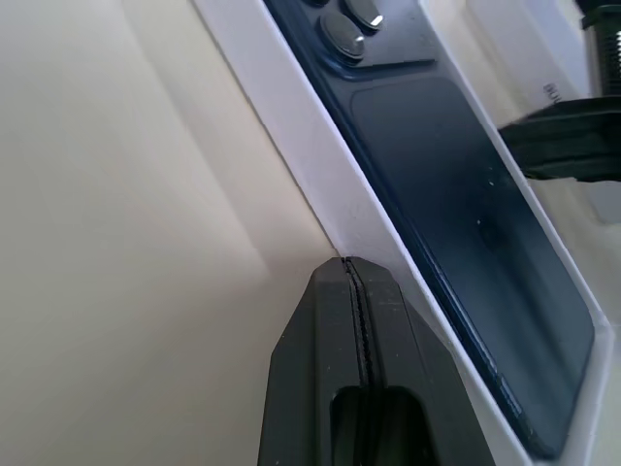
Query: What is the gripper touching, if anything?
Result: Apparently the white box's edge
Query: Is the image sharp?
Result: No, the image looks somewhat soft and blurry.
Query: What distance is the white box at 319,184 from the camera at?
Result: 4.0 inches
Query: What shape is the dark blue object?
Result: Rectangular with rounded corners
